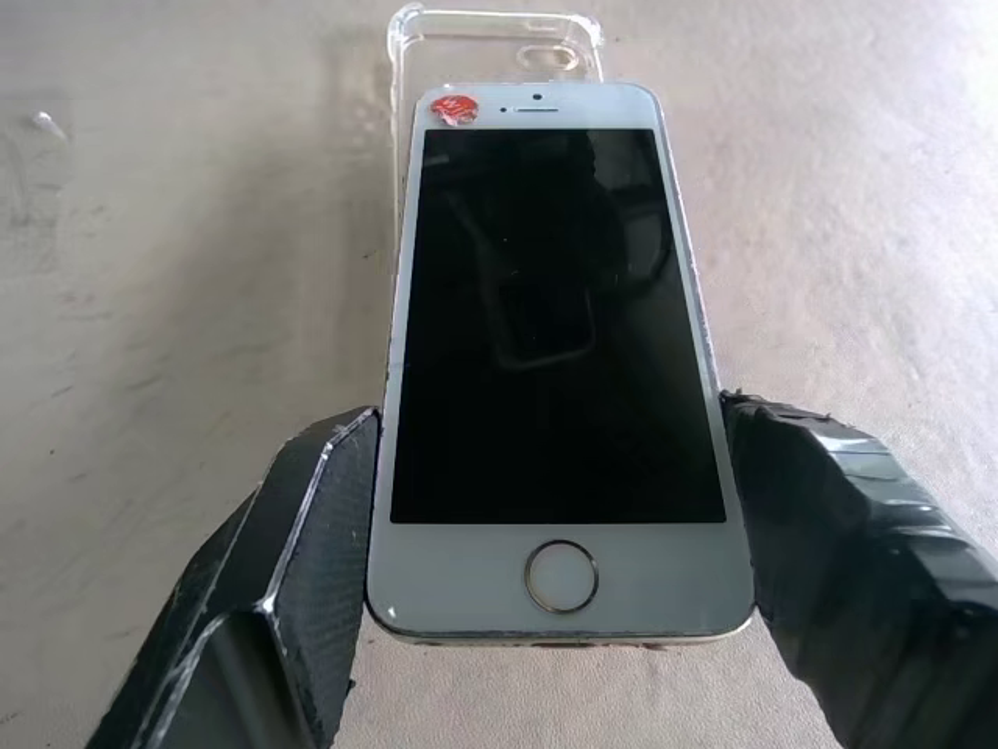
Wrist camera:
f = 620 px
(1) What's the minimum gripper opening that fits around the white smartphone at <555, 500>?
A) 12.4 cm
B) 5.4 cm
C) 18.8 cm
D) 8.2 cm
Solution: B)
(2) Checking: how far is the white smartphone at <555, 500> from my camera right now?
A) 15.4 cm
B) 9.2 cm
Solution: B)
